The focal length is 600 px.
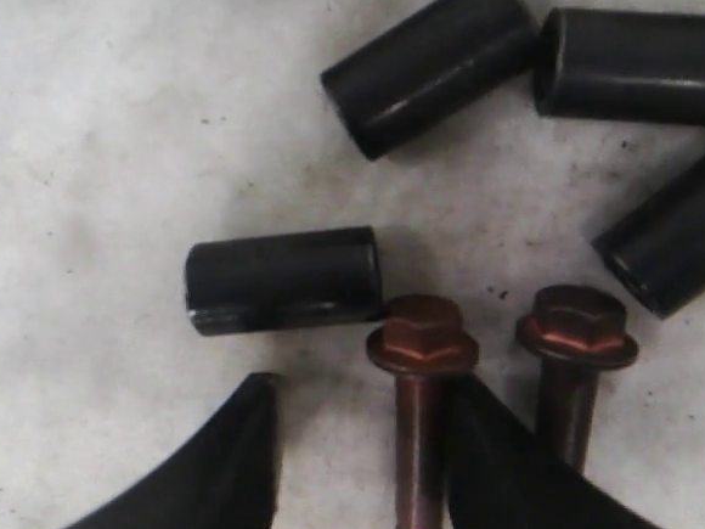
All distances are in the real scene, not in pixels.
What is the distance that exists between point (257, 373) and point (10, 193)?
62 millimetres

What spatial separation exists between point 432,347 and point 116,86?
0.251 feet

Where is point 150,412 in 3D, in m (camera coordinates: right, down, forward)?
(-0.043, 0.032, 0.130)

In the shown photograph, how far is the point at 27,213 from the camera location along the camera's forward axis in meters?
0.121

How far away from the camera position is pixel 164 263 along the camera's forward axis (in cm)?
12.2

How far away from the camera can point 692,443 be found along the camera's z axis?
0.122 m

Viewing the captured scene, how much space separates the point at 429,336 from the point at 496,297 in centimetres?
2.2

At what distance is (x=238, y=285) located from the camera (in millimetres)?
105

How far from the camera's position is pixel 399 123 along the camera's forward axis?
0.097m

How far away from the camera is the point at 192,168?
116 millimetres

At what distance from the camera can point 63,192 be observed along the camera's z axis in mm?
120

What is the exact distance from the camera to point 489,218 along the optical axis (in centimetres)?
11.4

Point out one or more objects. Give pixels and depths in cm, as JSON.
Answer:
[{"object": "sleeve", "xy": [285, 280], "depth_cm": 10.4}]

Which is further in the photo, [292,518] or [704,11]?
[292,518]

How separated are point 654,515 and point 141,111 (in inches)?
5.15

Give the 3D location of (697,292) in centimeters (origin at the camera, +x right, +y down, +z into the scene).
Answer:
(5.7, 0.5, 10.1)
